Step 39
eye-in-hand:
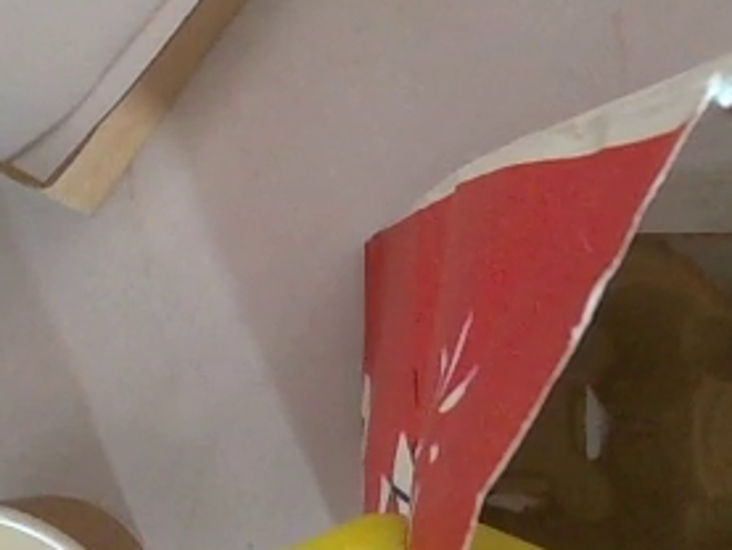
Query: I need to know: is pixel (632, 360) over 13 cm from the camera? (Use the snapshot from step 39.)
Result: Yes
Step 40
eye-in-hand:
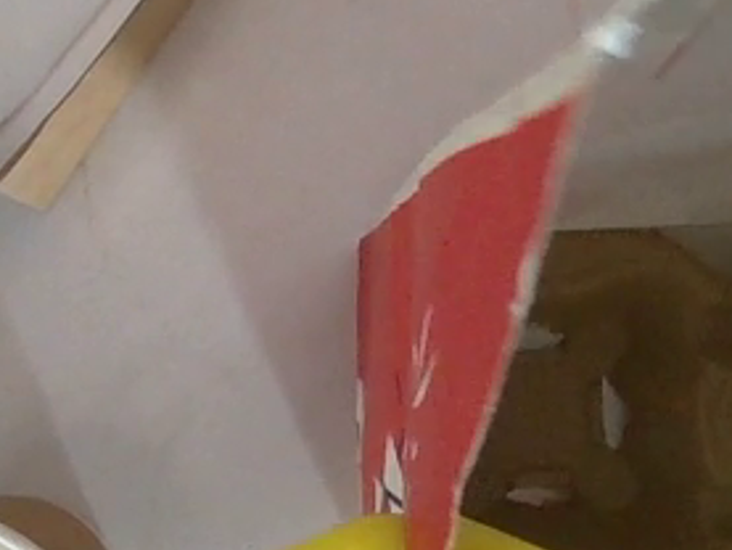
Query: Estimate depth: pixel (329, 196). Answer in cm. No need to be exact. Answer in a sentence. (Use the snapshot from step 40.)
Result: The depth is 32 cm.
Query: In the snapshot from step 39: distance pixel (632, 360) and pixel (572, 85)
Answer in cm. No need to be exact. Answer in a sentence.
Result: The distance is about 9 cm.
